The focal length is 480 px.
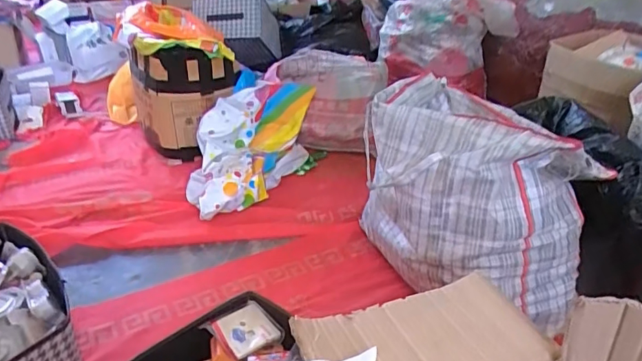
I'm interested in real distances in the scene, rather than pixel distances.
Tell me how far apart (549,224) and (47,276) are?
1.007m

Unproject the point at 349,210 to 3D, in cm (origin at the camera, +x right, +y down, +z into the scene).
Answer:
(8.5, 9.0, 144.1)

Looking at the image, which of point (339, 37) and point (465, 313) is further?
point (339, 37)

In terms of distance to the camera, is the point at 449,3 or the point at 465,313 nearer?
the point at 465,313

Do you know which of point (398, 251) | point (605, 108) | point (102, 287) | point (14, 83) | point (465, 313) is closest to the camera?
point (465, 313)

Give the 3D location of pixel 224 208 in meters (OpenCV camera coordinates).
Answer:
(-0.277, 0.079, 1.385)

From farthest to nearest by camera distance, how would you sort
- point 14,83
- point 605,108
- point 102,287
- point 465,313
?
point 14,83
point 605,108
point 102,287
point 465,313

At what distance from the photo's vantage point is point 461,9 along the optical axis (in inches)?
67.50

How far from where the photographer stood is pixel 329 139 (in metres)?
1.746

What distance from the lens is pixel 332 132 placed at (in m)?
1.725

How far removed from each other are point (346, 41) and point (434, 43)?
38.9cm

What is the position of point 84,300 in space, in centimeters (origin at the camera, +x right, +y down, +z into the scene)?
(-57.2, 29.0, 115.5)

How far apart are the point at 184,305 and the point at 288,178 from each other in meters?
0.598

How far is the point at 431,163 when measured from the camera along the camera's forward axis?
876 millimetres

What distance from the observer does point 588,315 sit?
1.599ft

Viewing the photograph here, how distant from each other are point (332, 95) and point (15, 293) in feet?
4.295

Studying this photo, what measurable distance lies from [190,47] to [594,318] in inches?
58.27

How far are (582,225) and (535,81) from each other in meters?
1.260

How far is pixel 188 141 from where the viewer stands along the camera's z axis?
5.972 ft

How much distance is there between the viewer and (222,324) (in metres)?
0.847

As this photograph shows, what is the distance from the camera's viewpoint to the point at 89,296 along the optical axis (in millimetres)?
1169

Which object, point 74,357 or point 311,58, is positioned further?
point 311,58

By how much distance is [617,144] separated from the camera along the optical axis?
1.235m
